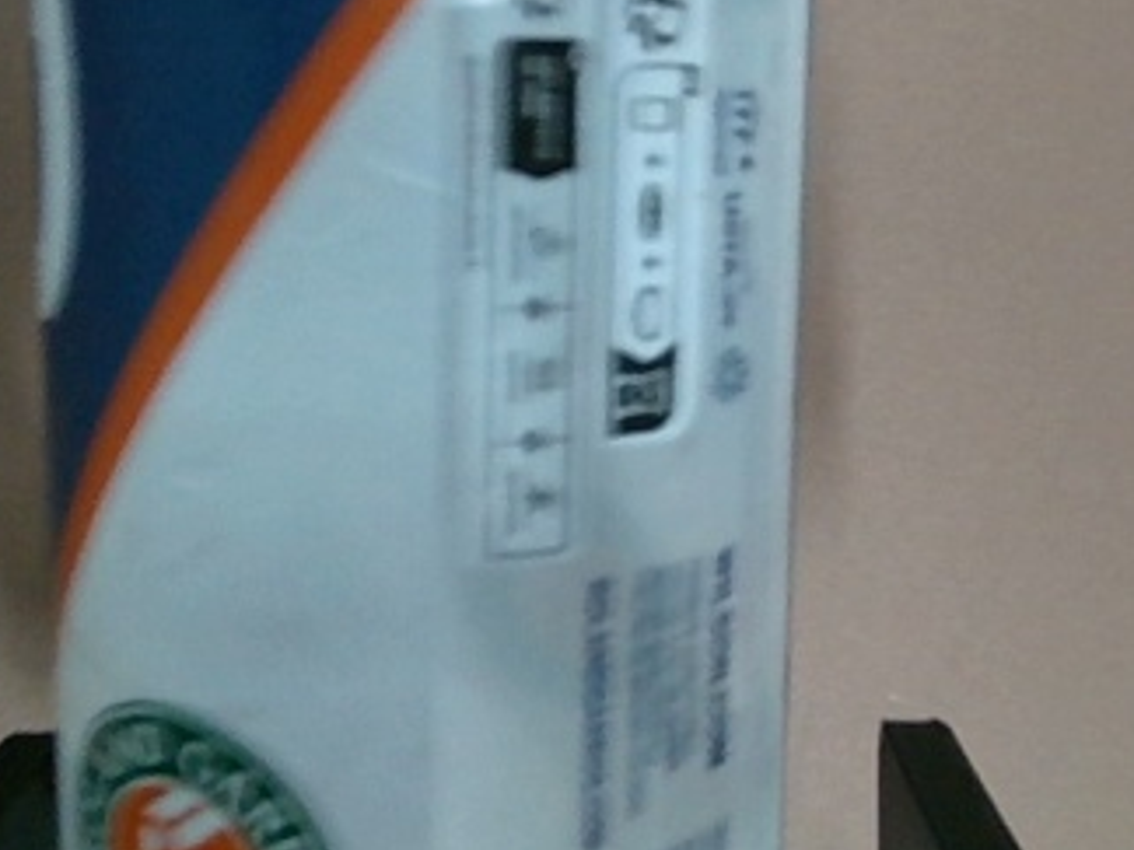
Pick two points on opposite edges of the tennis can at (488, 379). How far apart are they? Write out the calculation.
Actual size ≈ 6.5 cm
Edges: (47, 379), (792, 379)
Size in pixels = 792 − 47 = 745 px
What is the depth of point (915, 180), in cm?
17.9
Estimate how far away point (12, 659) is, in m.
0.169
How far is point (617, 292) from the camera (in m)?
0.106
